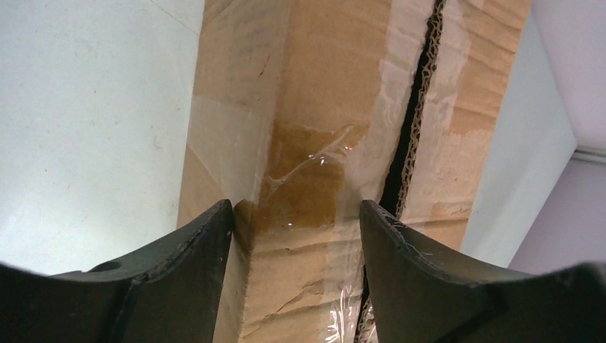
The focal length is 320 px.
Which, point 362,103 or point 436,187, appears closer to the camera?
point 362,103

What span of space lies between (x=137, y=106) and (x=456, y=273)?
0.28 m

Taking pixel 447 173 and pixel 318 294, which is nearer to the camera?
pixel 318 294

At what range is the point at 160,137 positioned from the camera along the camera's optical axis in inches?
11.21

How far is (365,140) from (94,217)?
25.6 cm

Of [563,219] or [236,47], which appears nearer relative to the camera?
[236,47]

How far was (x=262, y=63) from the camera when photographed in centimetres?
12.4

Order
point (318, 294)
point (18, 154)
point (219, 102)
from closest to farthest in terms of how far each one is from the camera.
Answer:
1. point (318, 294)
2. point (219, 102)
3. point (18, 154)

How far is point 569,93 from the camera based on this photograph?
651 millimetres

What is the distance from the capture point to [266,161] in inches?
4.52

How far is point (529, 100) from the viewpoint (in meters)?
0.59

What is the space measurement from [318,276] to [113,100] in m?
0.23

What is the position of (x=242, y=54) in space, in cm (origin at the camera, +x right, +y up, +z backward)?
(-2.9, 5.5, -15.1)

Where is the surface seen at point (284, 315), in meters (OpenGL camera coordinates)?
(-0.008, -0.061, -0.136)

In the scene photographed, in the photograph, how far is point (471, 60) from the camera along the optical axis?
0.15 meters

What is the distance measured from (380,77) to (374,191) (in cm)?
4.9

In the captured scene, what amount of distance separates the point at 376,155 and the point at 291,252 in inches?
2.14

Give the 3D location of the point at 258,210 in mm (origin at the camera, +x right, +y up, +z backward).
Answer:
(-16, -14, -118)

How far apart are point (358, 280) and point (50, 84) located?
0.26 meters

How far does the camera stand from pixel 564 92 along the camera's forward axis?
65.4cm

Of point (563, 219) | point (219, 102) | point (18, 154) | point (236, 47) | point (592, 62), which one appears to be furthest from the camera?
point (563, 219)

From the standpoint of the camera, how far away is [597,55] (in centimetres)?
54.8

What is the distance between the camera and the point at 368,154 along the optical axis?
0.445 ft
